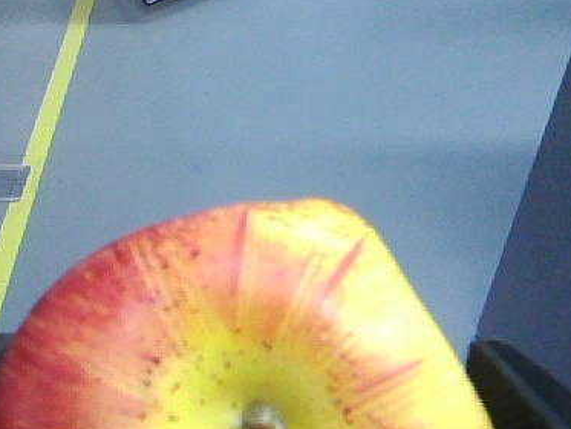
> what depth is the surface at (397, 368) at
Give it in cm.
9.8
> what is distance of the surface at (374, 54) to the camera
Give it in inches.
80.6
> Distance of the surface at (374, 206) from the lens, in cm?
168.0
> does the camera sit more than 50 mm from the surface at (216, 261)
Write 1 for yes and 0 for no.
1
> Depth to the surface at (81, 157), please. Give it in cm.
179.3
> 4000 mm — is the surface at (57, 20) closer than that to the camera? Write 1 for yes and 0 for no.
1
